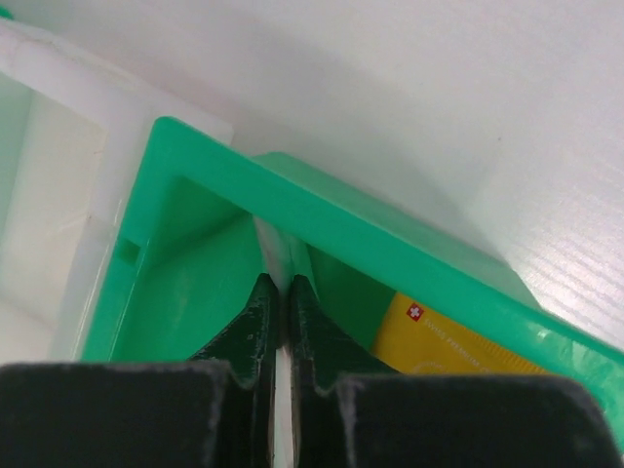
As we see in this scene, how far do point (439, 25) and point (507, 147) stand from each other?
48 millimetres

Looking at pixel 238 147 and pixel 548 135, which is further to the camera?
pixel 238 147

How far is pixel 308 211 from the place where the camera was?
9.4 cm

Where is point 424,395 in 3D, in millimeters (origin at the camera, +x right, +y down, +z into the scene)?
(9, 13, 33)

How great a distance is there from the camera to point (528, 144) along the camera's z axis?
147mm

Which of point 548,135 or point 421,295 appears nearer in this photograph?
point 421,295

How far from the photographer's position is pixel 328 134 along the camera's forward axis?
0.533ft

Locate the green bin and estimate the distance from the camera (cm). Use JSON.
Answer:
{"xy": [341, 224], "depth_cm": 9.3}

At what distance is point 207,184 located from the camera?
0.315 feet

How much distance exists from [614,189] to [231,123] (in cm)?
14.0

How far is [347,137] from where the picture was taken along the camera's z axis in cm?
16.1

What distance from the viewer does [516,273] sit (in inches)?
6.21

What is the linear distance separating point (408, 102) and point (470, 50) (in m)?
0.03

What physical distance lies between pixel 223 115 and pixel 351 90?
0.05m

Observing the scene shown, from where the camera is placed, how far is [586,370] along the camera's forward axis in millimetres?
91

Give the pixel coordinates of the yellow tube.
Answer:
[449,341]

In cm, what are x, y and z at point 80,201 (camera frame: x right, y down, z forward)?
(-11.2, -1.6, 19.6)

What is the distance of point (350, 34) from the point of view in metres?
0.15

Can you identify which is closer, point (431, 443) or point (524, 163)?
point (431, 443)
